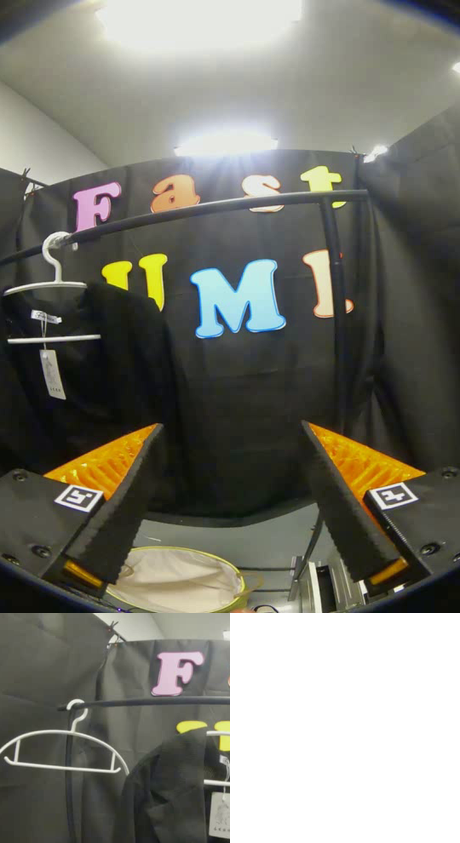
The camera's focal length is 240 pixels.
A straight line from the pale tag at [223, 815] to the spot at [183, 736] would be 0.6 feet long.
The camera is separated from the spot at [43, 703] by 3.7 feet.
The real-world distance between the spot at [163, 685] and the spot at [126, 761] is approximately 1.8 feet.
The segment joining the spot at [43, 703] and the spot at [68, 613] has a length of 2.1 feet.
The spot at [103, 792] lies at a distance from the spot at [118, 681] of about 2.5 feet.
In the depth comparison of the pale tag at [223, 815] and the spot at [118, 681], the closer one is the pale tag at [223, 815].
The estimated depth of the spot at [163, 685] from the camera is 4.4 feet.
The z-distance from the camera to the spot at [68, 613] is 4.1 feet.
